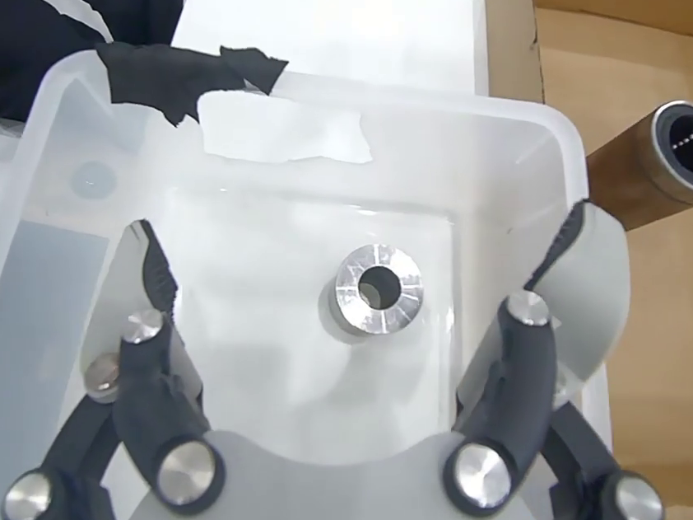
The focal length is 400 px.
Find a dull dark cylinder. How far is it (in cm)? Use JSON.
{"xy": [663, 166], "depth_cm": 17.3}
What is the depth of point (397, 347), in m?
0.207
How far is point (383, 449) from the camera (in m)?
0.190
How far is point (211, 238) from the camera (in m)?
0.217
